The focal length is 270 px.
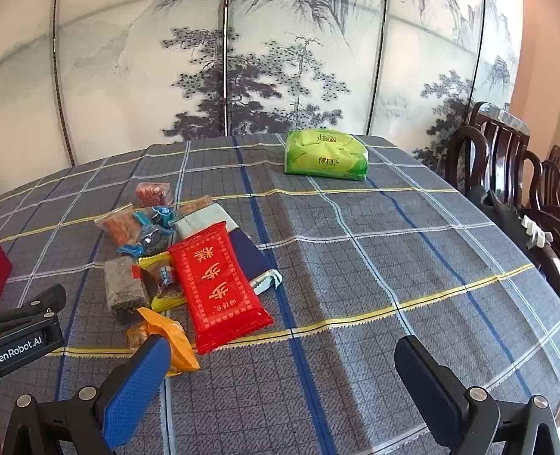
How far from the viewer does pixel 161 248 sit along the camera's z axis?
0.810 feet

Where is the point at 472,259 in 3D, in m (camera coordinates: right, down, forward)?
(0.259, 0.035, 0.286)

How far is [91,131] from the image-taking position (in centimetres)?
59.8

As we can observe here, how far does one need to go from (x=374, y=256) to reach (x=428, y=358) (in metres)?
0.215

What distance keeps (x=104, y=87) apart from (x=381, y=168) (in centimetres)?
73.6

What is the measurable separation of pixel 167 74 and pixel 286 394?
743 millimetres

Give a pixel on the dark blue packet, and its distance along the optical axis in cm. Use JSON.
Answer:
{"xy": [252, 253], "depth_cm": 24.9}

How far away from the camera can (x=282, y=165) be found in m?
0.464

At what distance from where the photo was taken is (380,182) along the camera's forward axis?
17.20 inches

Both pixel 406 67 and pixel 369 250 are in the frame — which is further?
pixel 406 67

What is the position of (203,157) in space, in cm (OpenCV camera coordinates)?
(-14.7, -13.8, 48.9)

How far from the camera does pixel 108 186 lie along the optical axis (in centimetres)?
40.6

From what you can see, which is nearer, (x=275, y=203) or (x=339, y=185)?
(x=275, y=203)

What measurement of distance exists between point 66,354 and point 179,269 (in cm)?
13.9

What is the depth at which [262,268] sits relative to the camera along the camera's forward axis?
0.773 feet

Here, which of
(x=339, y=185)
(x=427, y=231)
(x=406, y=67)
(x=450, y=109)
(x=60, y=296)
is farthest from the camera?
(x=450, y=109)

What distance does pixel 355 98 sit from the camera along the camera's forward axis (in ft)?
2.583

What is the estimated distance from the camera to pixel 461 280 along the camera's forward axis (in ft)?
0.826

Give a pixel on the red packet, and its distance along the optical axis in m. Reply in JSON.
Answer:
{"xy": [218, 283], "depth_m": 0.209}
